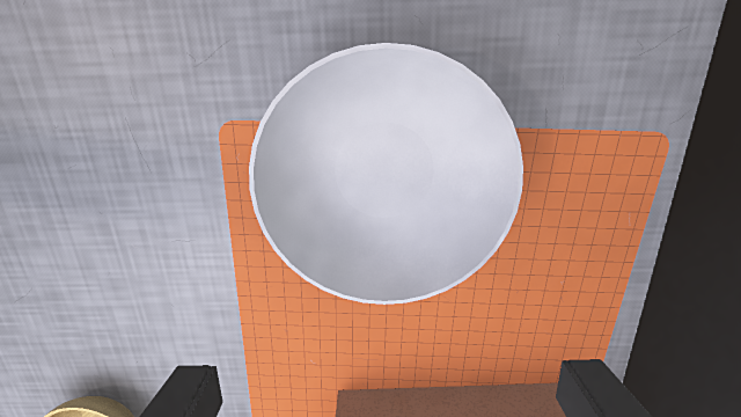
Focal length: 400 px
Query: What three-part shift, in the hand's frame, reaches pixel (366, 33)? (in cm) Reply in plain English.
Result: Relative to the jaws and in their own frame, pixel (366, 33) is 0.8 cm to the left, 9.9 cm up and 21.7 cm forward.
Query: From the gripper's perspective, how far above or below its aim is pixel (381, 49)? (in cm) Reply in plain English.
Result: In the wrist view, the vertical jog that puts the tool tip in line with pixel (381, 49) is 8.7 cm up.
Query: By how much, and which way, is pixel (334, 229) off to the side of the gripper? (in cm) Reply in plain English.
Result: The side offset from the fingertips to pixel (334, 229) works out to 3.4 cm to the left.
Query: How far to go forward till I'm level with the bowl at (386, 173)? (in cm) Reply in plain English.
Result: For the fingertips to be even with the bowl at (386, 173), the arm must advance 21.5 cm.
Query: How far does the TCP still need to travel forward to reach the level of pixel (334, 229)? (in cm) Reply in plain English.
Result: The forward offset of pixel (334, 229) from the gripper's fingertips along the gripper's axis is 21.0 cm.
